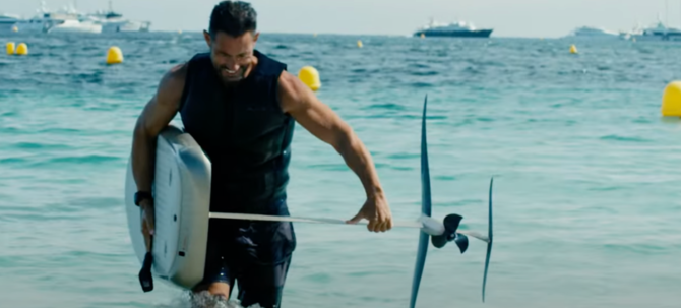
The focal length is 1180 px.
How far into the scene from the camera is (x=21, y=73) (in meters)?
33.3

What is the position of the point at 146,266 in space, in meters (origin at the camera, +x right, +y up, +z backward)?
(-0.78, -0.46, -4.72)

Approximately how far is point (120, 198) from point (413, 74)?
26.6 meters

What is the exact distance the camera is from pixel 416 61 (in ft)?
159

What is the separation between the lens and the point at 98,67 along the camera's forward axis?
39.0 metres

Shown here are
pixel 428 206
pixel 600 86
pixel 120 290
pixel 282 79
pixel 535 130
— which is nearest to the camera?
pixel 282 79

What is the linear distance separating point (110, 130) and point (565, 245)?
9856mm

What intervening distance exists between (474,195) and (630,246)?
9.03 feet

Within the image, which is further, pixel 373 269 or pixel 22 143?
pixel 22 143

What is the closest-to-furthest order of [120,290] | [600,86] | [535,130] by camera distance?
1. [120,290]
2. [535,130]
3. [600,86]

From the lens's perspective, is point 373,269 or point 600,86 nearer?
point 373,269

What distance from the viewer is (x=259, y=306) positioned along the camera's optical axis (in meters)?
4.97

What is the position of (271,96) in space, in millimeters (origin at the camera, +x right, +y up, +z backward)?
(-256, 216, -4383)

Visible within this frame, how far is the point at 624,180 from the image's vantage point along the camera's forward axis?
465 inches

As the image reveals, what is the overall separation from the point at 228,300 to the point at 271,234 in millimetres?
391

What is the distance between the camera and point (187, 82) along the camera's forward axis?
174 inches

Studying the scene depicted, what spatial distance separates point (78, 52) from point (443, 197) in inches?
1945

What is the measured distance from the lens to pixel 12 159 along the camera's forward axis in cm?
1273

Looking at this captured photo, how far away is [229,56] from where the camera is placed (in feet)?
13.8

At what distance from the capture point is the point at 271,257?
4742 millimetres

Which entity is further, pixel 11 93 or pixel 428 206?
pixel 11 93

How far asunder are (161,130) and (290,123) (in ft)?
1.67

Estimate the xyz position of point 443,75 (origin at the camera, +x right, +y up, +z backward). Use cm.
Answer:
(311, 236, -3581)
